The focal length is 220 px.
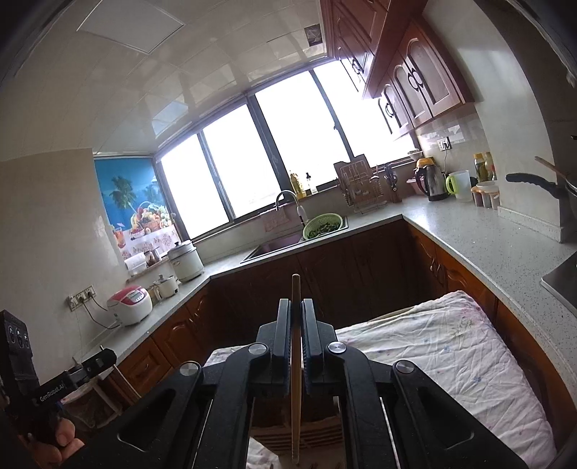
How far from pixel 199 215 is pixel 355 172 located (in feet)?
5.65

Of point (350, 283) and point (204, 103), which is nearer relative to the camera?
point (350, 283)

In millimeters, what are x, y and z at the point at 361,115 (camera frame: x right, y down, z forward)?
(628, -1218, 1714)

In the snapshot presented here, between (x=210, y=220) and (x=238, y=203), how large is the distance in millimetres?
389

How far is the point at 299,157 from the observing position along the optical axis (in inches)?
76.79

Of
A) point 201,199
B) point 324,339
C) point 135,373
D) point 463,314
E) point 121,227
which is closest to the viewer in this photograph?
point 324,339

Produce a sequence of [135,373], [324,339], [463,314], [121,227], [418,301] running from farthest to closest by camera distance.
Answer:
1. [121,227]
2. [418,301]
3. [135,373]
4. [463,314]
5. [324,339]

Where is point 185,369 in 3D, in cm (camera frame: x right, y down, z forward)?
(-3.7, 4.2, 6.2)

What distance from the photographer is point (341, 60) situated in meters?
1.34

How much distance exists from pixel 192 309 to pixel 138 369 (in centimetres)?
58.8

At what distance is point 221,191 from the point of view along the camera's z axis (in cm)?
218.3

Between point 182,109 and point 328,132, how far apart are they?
141.1cm

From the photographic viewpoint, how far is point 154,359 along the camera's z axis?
0.92 metres

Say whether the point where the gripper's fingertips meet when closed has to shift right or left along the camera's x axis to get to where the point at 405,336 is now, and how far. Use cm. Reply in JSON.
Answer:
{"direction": "right", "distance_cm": 25.5}

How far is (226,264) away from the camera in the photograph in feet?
5.79

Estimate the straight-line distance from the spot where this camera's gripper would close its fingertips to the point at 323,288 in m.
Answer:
1.36

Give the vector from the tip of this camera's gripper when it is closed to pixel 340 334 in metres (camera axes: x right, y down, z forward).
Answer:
(0.122, 0.189, 0.408)

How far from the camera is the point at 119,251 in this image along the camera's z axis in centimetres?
141.0

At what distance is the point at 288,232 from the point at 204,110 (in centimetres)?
155.8

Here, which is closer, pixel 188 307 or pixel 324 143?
pixel 188 307

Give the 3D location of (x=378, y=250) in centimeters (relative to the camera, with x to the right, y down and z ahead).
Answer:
(52.3, 1.5, 129.0)

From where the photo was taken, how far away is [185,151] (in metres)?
2.13

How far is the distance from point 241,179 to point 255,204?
0.960ft

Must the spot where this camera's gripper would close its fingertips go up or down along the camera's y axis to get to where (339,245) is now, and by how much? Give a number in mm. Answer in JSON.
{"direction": "up", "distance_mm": 48}

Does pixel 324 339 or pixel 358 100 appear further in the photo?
pixel 358 100

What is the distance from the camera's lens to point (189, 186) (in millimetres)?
2254

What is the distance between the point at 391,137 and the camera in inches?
61.83
